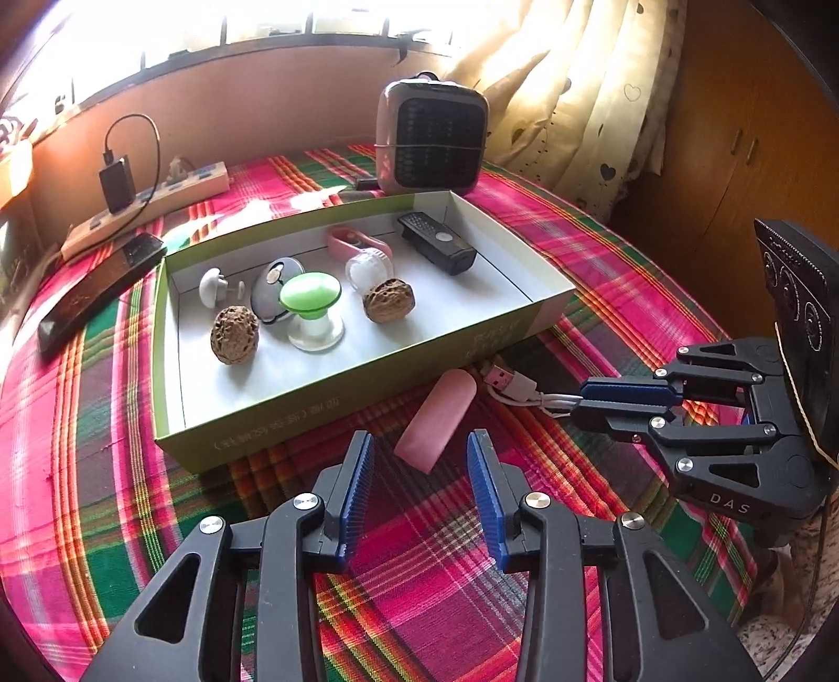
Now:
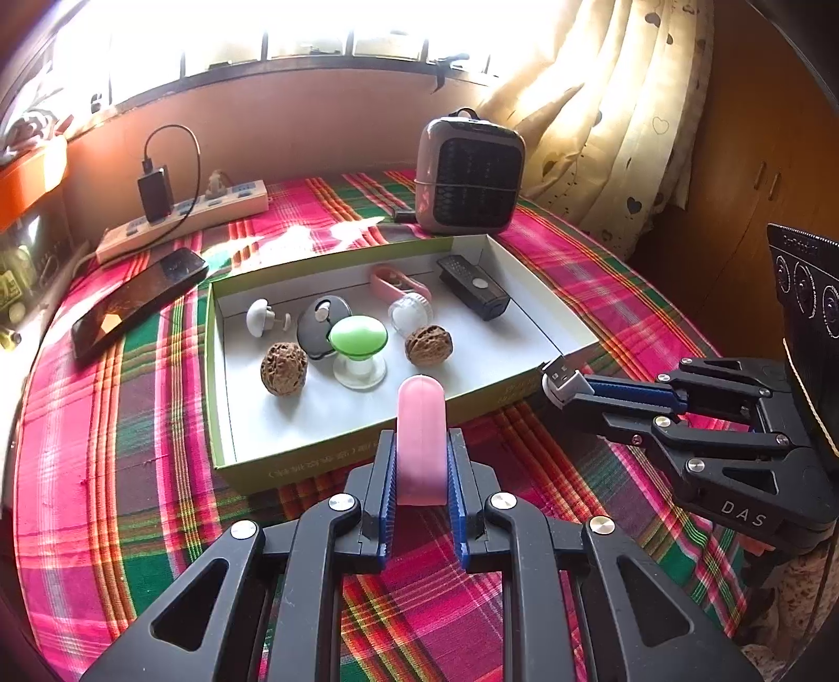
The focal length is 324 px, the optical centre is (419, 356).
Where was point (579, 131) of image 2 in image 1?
[547, 98]
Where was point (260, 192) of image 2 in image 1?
[220, 173]
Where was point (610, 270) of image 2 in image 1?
[584, 229]
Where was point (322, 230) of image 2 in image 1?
[282, 202]
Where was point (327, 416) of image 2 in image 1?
[281, 381]
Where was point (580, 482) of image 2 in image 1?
[567, 441]
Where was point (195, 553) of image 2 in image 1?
[151, 540]
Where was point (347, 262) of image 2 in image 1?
[303, 225]
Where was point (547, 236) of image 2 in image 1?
[517, 197]
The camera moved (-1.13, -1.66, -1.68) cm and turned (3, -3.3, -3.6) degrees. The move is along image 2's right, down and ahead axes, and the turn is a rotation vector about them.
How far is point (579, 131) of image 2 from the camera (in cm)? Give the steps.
In image 1: (547, 98)
Lens distortion: too large to triangulate
Depth ≈ 48.5 cm
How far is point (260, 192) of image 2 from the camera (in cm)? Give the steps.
In image 1: (220, 173)
Lens distortion: too large to triangulate
Depth ≈ 33.8 cm
